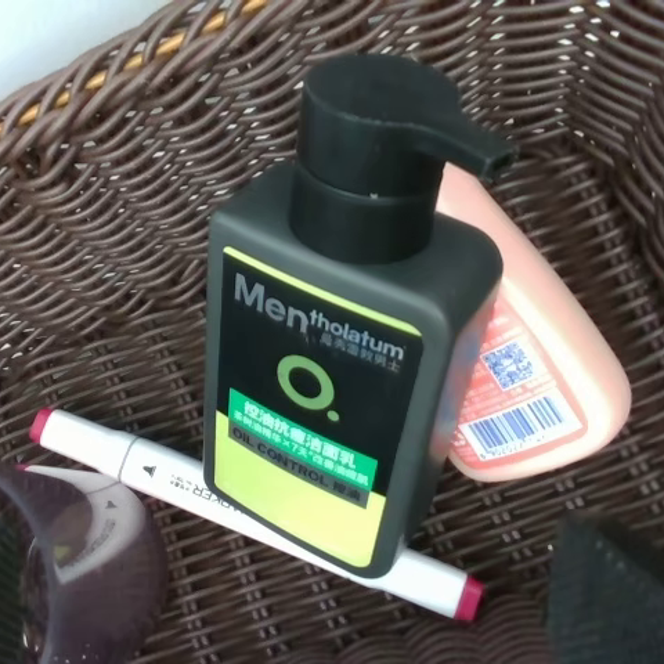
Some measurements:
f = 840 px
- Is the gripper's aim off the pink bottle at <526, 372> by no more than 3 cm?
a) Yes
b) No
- b
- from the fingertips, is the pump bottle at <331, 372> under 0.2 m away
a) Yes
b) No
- a
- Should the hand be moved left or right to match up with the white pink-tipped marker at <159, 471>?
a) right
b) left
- b
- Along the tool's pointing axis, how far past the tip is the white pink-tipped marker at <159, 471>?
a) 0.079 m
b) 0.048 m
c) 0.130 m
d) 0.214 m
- c
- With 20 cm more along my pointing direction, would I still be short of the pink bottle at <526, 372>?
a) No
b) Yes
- a
